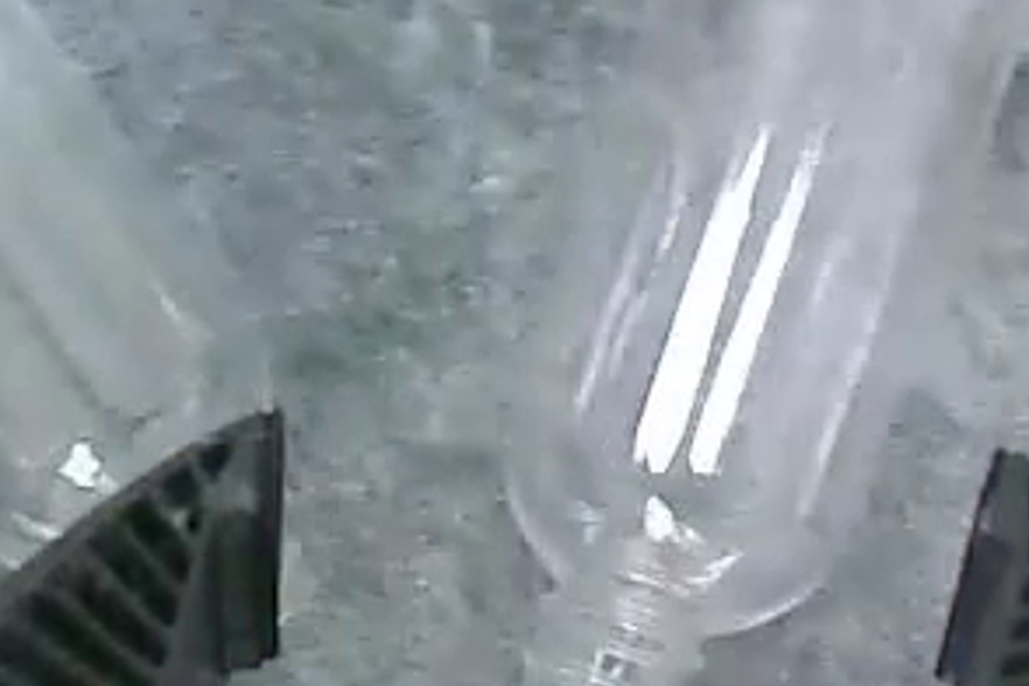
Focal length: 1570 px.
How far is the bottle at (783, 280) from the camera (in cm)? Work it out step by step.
Actual size ≈ 4.9 cm
Edge pixels: (576, 211), (911, 323)
Size in pixels = sqrt((911 - 576)^2 + (323 - 211)^2) = 353 px
Distance = focal length * actual size / size in pixels = 1570 * 4.9 / 353 = 21.8 cm
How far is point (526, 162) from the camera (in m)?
0.214
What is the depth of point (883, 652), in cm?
21.4
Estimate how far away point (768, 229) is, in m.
0.216
